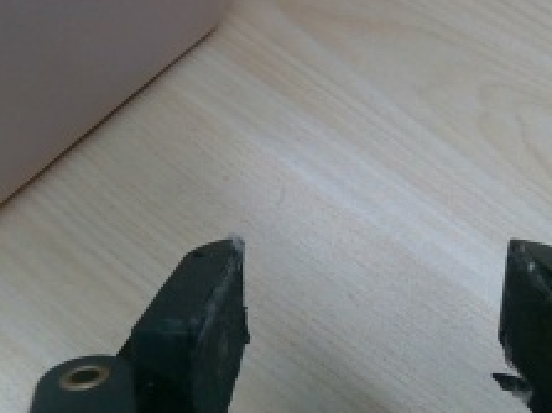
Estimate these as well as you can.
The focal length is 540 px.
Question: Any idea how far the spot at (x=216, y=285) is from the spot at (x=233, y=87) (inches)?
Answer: 4

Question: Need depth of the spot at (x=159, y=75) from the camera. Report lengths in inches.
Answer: 7

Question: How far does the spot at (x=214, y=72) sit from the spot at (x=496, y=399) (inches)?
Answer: 5

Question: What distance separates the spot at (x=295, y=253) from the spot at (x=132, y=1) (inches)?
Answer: 3

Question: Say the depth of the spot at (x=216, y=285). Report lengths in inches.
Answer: 3

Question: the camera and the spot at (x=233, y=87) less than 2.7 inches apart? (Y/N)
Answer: N.

